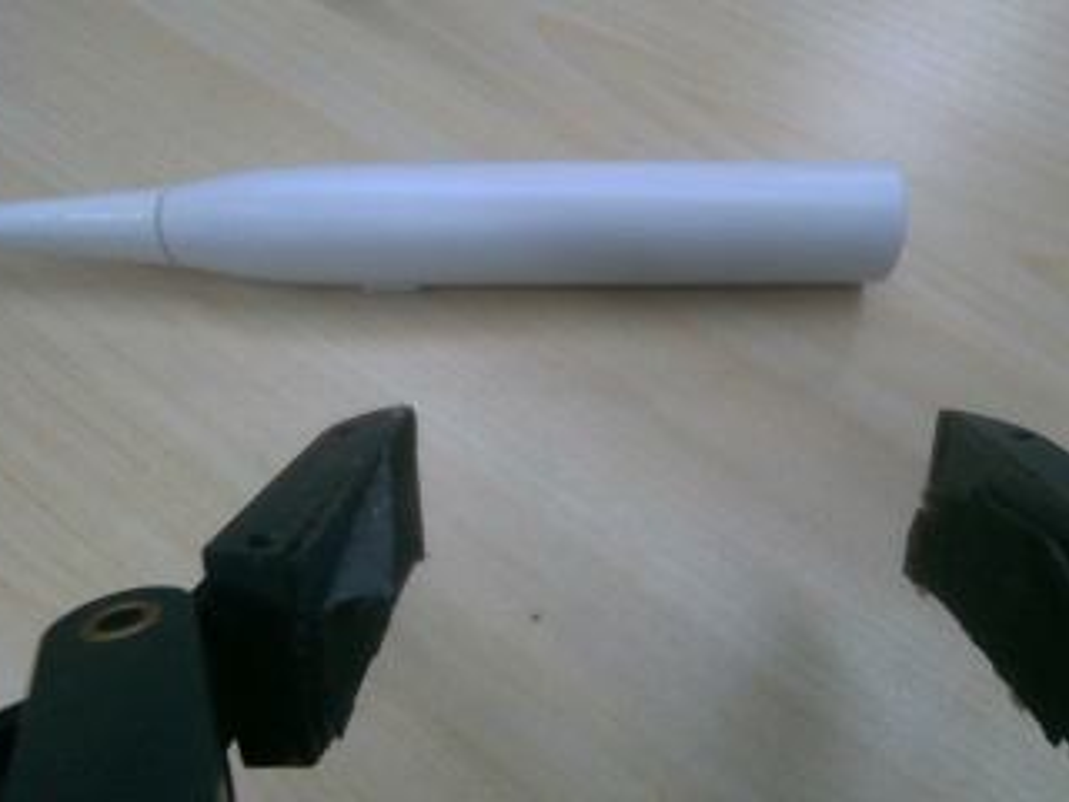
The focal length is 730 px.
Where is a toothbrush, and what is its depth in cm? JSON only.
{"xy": [385, 225], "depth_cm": 14.5}
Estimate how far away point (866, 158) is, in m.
0.19
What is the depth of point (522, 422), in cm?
14.4
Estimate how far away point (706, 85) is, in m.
0.20
